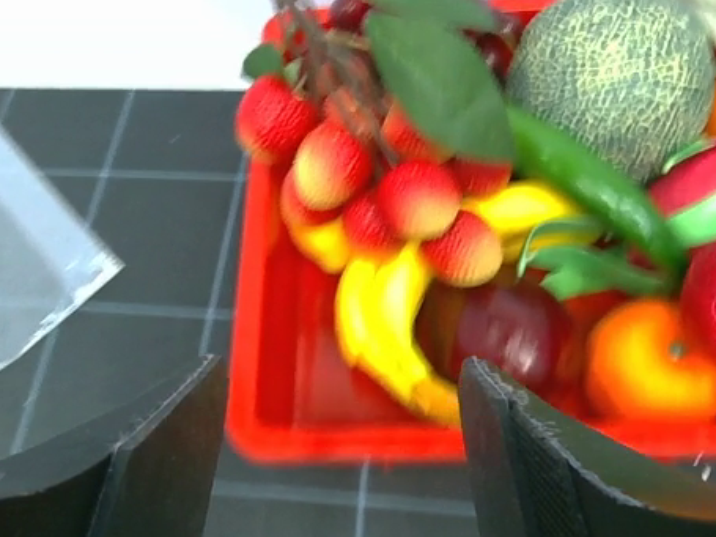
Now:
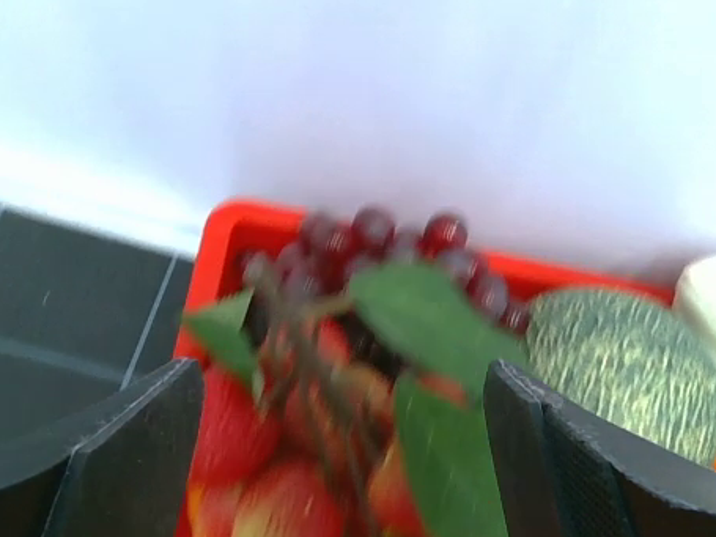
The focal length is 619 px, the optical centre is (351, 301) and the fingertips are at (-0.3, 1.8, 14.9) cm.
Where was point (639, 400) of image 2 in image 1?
[609, 46]
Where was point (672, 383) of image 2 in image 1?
[638, 26]
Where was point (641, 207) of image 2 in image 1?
out of view
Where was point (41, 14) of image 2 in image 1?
out of view
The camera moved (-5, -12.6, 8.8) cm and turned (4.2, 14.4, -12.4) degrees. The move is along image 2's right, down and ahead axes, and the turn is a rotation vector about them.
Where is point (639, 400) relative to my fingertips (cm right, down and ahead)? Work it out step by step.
Same point in image 1: (609, 46)
Lens distortion: small
Corrected for the turn = (609, 46) rotated by (-4.2, -14.4, 12.4) degrees = (476, 153)
Parallax in y = 153 - 400 = -247 px
Pixels from centre = 153 - 301 = -148 px
Depth = (focal length * move down - pixels from centre * move ahead) / parallax = (619 * (-12.6) - (-148) * 8.8) / (-247) = (-7799.4 - (-1302.4)) / (-247) = -6497 / (-247) = 26.3 cm
Right of the camera: about 12.4 cm
Down from the camera: about 4.3 cm
Offset = (right, down, depth) - fingertips = (12.4, 4.3, 26.3) - (-0.3, 1.8, 14.9) = (12.7, 2.5, 11.4) cm
Between the fingers? no
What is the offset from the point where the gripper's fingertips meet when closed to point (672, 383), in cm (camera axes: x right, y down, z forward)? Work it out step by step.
Same point in image 1: (638, 26)
Lens distortion: small
Corrected for the turn = (638, 26) rotated by (-4.2, -14.4, 12.4) degrees = (502, 143)
Parallax in y = 143 - 383 = -240 px
Pixels from centre = 143 - 301 = -158 px
Depth = (focal length * move down - pixels from centre * move ahead) / parallax = (619 * (-12.6) - (-158) * 8.8) / (-240) = (-7799.4 - (-1390.4)) / (-240) = -6409 / (-240) = 26.7 cm
Right of the camera: about 14.0 cm
Down from the camera: about 3.6 cm
Offset = (right, down, depth) - fingertips = (14.0, 3.6, 26.7) - (-0.3, 1.8, 14.9) = (14.3, 1.8, 11.8) cm
Between the fingers? no
